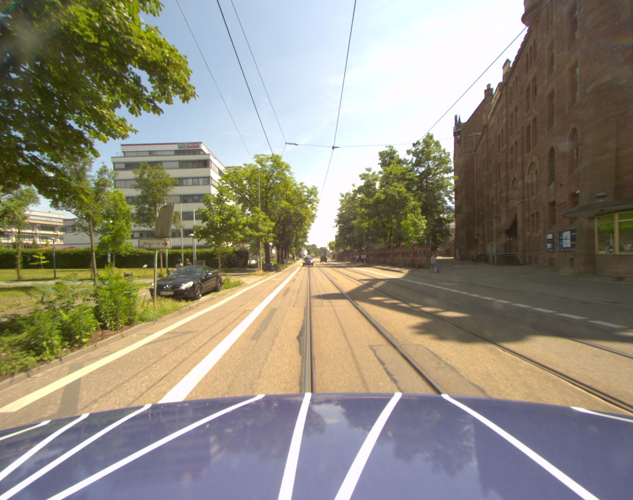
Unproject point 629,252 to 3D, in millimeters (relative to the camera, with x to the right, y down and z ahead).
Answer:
(12502, 138, 11084)

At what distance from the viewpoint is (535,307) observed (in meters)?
8.19

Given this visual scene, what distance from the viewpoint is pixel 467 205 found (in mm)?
49328

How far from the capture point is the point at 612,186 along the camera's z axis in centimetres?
1368

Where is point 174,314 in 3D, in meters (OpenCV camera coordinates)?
(-4.33, 1.97, 7.93)

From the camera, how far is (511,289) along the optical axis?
12.3 metres

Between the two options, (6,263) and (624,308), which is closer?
(624,308)

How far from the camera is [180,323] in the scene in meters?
7.30

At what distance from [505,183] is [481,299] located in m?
26.7

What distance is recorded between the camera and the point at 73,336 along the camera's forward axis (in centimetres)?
450

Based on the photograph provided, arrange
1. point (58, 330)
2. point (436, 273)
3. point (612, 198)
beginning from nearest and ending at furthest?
point (58, 330), point (612, 198), point (436, 273)

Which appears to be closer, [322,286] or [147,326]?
[147,326]

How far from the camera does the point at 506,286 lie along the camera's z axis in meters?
13.4

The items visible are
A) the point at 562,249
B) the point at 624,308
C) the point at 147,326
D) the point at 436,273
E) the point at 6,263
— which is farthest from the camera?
the point at 6,263

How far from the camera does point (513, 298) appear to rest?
32.5 feet

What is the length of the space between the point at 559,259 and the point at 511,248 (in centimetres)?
1205

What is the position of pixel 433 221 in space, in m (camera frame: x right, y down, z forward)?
(18.21, -4.31, 42.53)

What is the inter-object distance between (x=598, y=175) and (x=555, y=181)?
4998mm

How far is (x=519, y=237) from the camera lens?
26.0 meters

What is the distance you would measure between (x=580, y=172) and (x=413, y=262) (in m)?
14.6

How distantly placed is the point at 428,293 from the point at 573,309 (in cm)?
444

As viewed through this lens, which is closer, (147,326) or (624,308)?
(147,326)

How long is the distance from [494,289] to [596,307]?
453 centimetres
